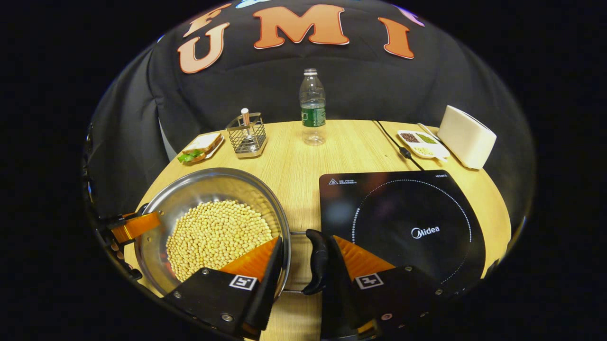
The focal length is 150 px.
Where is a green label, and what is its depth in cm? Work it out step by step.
Location: (313, 115)
Opposite edges: (301, 118), (325, 116)
Span in pixels = sqrt((325 - 301)^2 + (118 - 116)^2) = 24 px
Actual span ≈ 5.7 cm
Distance = focal length * actual span / span in pixels = 150 * 5.7 / 24 = 35.6 cm
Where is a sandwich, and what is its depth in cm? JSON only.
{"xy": [205, 142], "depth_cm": 38.8}
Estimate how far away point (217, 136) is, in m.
0.42
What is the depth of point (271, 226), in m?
0.18
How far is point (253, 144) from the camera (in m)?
0.36
